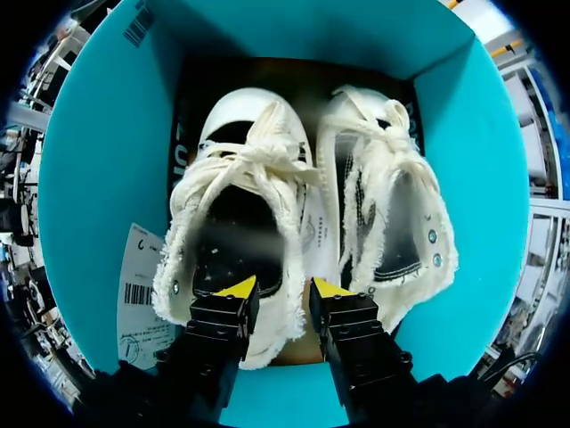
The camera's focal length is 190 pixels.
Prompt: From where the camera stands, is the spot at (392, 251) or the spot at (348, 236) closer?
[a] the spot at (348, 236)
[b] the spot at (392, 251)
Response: b

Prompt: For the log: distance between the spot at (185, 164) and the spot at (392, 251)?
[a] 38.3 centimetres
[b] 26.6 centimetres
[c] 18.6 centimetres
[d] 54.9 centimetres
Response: c

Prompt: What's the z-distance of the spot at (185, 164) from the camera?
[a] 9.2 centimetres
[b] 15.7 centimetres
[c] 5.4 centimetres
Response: b

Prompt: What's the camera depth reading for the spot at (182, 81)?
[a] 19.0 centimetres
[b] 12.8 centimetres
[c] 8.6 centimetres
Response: b

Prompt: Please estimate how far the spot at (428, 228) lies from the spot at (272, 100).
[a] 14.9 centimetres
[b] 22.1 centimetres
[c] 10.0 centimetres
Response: a

